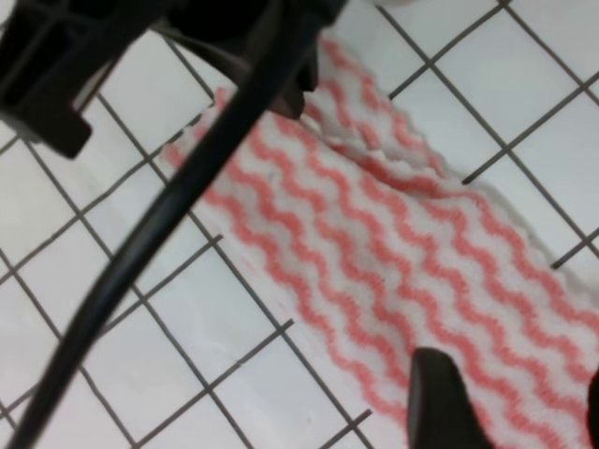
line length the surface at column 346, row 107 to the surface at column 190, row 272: 10 cm
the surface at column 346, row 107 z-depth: 25 cm
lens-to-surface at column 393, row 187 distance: 24 cm
